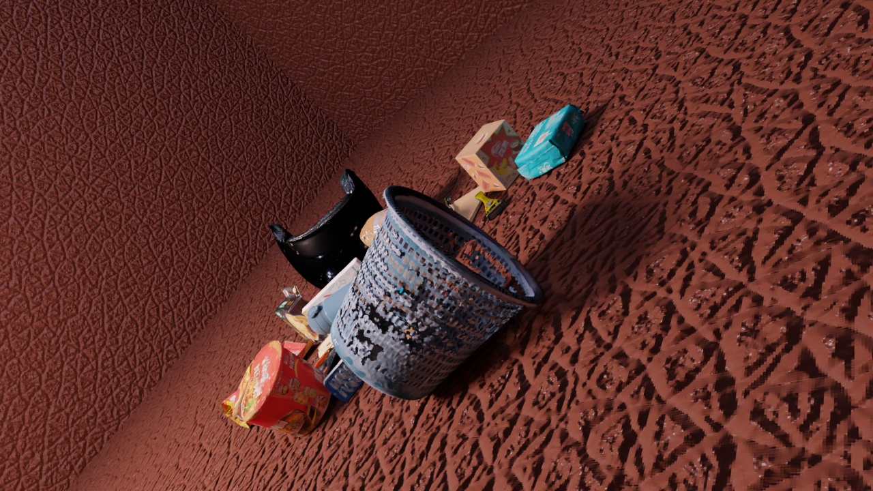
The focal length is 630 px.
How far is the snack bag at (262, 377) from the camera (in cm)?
130.3
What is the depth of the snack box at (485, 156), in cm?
116.9
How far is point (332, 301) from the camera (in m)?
1.245
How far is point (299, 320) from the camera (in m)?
1.300
